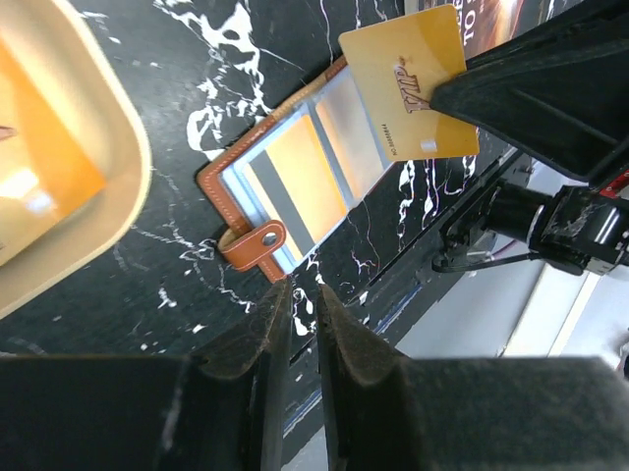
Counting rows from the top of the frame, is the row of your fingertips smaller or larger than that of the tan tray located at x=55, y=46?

The row number is larger for the fingertips.

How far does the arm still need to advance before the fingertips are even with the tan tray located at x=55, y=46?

Approximately 60 mm.

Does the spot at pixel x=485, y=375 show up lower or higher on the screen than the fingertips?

In the shot, the spot at pixel x=485, y=375 appears lower than the fingertips.

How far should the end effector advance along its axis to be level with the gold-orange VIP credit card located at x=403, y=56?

It's 100 mm.

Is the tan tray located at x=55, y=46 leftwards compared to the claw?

Yes.

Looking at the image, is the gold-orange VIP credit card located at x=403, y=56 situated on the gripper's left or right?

Easy: right.

